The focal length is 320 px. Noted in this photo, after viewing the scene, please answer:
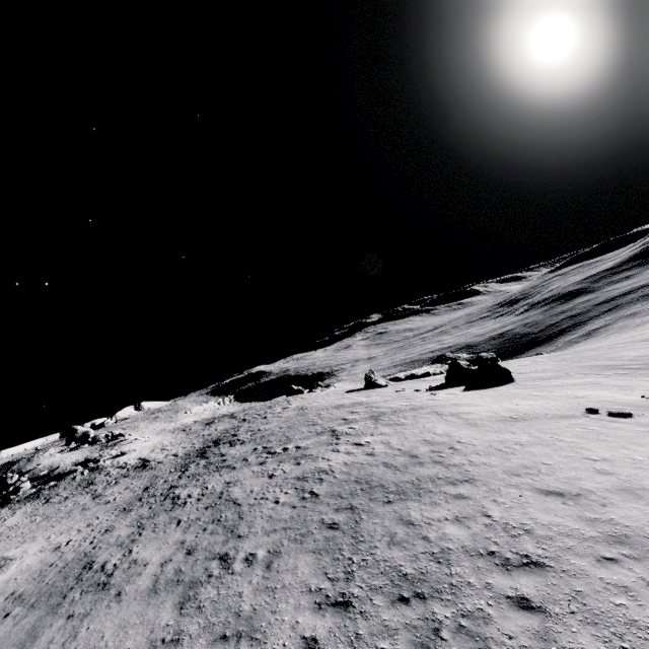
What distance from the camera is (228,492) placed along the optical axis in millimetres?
16922

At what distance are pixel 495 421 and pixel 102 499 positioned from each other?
1142 inches

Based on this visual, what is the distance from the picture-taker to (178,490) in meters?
20.7

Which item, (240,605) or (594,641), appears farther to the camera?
(240,605)

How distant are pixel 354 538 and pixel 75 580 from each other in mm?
11824

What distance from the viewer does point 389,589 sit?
7191 mm

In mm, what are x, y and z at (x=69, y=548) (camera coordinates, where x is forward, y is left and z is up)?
(17047, 13398, -11746)

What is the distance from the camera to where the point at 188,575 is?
10.3 m

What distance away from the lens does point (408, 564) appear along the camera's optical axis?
25.6 feet

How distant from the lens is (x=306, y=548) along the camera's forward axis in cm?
970

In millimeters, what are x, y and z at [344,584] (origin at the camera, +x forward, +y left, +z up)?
(7754, -473, -6215)

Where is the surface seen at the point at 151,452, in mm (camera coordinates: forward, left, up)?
(39250, 20913, -15516)

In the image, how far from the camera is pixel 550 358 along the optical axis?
147ft

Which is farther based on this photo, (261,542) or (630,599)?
(261,542)

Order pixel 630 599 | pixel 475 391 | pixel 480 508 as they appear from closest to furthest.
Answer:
pixel 630 599 < pixel 480 508 < pixel 475 391

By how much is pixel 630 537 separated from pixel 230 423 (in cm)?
4089

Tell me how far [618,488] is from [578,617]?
4803 millimetres

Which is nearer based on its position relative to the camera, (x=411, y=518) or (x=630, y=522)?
(x=630, y=522)

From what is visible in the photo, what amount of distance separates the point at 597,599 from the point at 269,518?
9.98m

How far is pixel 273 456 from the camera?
67.4 feet

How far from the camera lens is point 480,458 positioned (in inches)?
480

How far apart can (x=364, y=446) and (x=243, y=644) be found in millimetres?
10979

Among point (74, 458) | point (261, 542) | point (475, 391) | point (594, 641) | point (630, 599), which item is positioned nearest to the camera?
point (594, 641)
